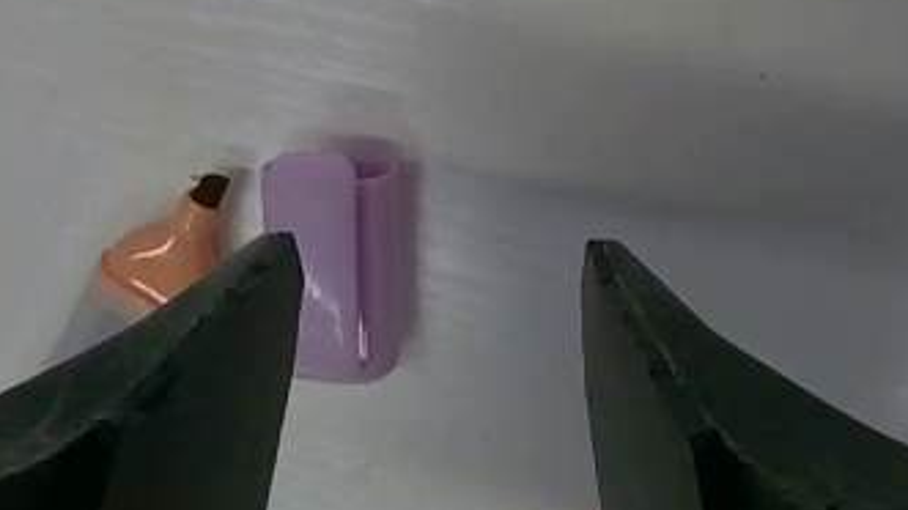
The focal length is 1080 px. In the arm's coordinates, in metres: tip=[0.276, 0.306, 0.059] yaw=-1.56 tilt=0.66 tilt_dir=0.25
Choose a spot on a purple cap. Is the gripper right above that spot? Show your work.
Purple cap: at (338, 204)
Spot straight below the gripper: (488, 183)
Error right in the picture ~ -0.023 m
Error up in the picture ~ -0.002 m
Picture right, in the arm's axes = (cos(yaw), sin(yaw)) = (cos(-1.56), sin(-1.56)) = (0.011, -1.000)
Picture up, in the arm's axes = (-sin(yaw), cos(yaw)) = (1.000, 0.011)
Move = error right * picture right + error up * picture up = -0.023 * (0.011, -1.000) + (-0.002) * (1.000, 0.011) = (-0.002, 0.023) m
Goal = tip + move = (0.276, 0.306) + (-0.002, 0.023) = (0.274, 0.329) m
Length of the move = sqrt((-0.002)**2 + 0.023**2) = 0.023 m
Lined up (within 0.02 m)? 0.023 >= 0.02, so no
